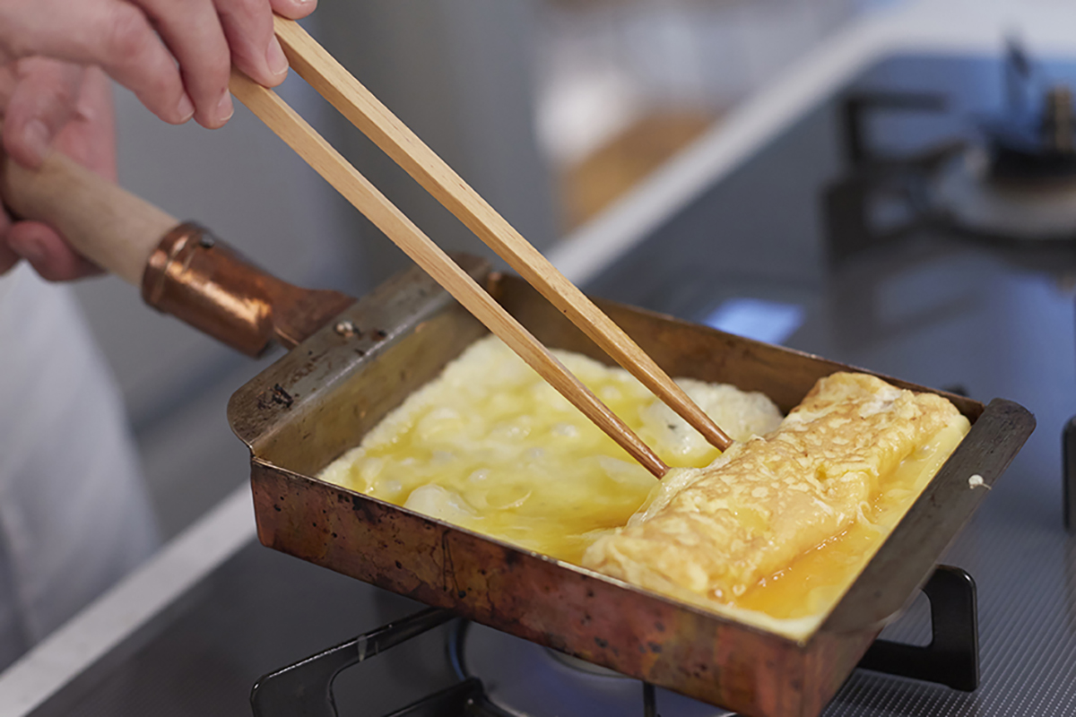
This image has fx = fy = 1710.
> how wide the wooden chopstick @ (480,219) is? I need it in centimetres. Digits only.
0.9
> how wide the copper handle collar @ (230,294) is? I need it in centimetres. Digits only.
2.9
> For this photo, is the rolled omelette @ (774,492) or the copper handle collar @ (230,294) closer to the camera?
rolled omelette
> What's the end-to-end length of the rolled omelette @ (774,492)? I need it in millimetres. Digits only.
109
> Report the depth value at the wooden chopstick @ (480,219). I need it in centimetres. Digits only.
52.6
